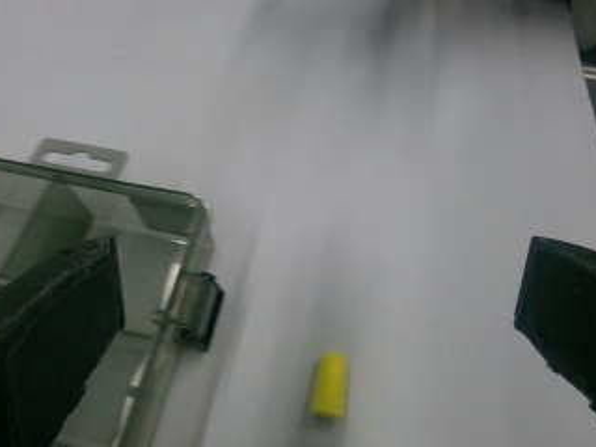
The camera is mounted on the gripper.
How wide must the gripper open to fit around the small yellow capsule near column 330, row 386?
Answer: 1.3 centimetres
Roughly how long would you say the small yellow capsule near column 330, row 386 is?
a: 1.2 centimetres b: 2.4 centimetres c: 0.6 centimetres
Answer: b: 2.4 centimetres
